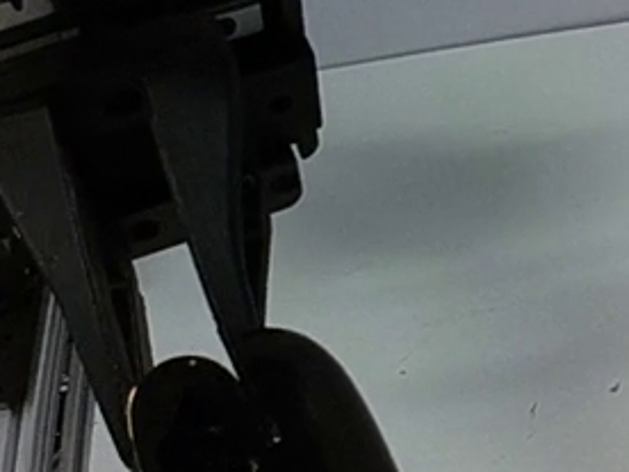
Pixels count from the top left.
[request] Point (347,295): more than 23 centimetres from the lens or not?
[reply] Yes
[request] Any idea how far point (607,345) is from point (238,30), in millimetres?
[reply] 333 millimetres
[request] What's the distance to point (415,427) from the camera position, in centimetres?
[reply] 43.6 centimetres
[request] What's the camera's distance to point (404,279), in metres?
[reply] 0.499 metres
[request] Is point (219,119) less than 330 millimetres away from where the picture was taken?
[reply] Yes
